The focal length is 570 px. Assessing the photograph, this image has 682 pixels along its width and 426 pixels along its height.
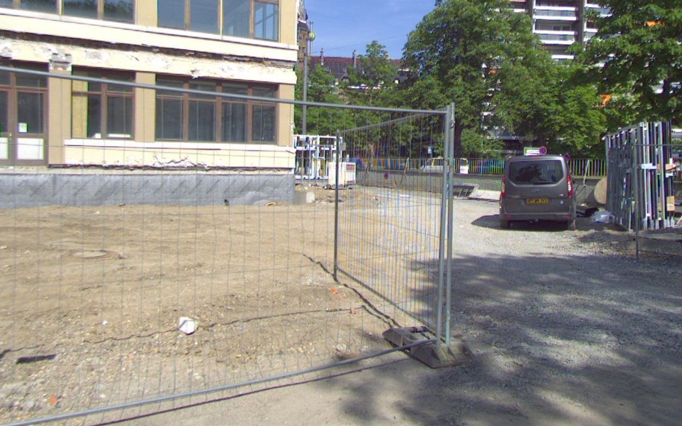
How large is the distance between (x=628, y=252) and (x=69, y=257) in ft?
30.6

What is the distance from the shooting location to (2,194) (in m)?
19.5

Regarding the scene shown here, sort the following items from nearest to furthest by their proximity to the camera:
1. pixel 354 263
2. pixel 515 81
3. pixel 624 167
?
pixel 354 263
pixel 624 167
pixel 515 81

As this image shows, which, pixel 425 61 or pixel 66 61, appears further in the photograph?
pixel 425 61

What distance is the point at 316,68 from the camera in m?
51.4

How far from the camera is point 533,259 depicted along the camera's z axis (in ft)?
31.7

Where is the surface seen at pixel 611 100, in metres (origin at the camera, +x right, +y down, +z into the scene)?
(26.22, -10.48, 54.49)

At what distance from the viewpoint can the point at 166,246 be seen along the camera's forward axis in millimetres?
9822

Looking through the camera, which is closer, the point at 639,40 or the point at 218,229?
the point at 218,229

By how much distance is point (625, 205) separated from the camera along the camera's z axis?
13.7m

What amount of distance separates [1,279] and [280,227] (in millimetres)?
6683

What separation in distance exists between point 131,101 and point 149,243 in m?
13.0

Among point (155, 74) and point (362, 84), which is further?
point (362, 84)

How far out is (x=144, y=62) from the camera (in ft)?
69.8

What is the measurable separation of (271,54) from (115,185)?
26.5ft

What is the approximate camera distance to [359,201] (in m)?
21.0

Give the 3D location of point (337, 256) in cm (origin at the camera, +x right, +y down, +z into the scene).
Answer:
(-6, 70, 966)

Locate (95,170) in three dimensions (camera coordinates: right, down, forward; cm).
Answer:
(-901, -152, 2093)

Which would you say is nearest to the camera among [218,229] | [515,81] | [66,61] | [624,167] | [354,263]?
[354,263]

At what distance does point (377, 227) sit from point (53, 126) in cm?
1310

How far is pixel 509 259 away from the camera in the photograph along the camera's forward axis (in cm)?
970

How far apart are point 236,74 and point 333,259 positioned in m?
16.1

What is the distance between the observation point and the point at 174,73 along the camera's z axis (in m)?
22.0
